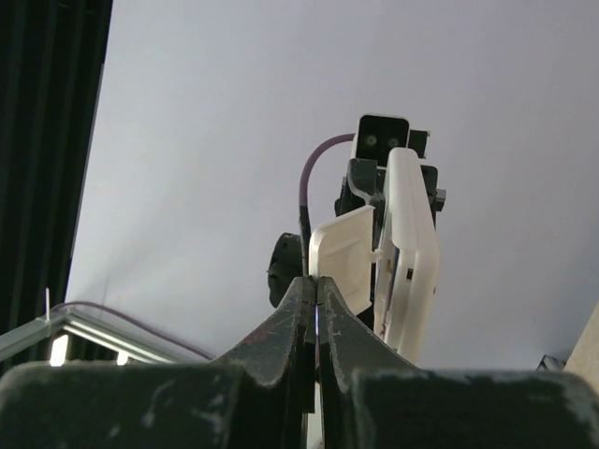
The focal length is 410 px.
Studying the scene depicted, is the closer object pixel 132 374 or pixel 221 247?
pixel 132 374

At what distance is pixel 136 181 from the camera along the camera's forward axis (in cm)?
80.5

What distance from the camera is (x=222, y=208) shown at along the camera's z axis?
76.7cm

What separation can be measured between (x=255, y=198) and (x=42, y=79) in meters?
1.854

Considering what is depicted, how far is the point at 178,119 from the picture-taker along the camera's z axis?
75.5 cm

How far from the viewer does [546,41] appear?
57.8 centimetres

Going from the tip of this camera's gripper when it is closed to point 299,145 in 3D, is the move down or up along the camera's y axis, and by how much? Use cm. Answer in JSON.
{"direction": "up", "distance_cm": 15.8}

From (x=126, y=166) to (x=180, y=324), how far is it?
0.329 m

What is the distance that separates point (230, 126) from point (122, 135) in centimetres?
22.4

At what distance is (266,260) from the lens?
0.765 m

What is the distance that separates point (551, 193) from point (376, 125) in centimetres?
44.5

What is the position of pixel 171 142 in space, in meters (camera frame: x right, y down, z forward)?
(-0.235, -0.152, 0.768)

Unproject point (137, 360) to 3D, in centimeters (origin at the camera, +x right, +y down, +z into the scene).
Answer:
(-33.3, 28.0, 85.1)

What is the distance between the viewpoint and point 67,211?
84.75 inches

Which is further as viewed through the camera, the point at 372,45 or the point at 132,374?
the point at 372,45

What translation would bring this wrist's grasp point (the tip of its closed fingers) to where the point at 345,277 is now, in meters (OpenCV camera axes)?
(0.013, 0.000, 0.017)

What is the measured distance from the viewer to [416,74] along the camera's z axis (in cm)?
63.4

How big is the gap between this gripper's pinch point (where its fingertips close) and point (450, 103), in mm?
576

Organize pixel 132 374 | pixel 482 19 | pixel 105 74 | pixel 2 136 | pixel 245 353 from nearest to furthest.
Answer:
pixel 132 374 < pixel 245 353 < pixel 482 19 < pixel 105 74 < pixel 2 136

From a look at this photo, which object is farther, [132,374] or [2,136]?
[2,136]

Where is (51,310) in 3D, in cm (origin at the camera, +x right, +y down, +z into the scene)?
(-52.2, 18.1, 88.6)

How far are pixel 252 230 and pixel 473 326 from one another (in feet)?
1.418

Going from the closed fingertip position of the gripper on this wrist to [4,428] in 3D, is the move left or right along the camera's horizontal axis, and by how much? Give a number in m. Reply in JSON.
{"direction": "left", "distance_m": 0.029}

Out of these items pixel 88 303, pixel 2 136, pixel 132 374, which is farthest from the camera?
pixel 2 136

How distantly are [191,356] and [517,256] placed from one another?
0.646 metres

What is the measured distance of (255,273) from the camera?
77.6 centimetres

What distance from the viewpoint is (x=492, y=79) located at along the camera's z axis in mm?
606
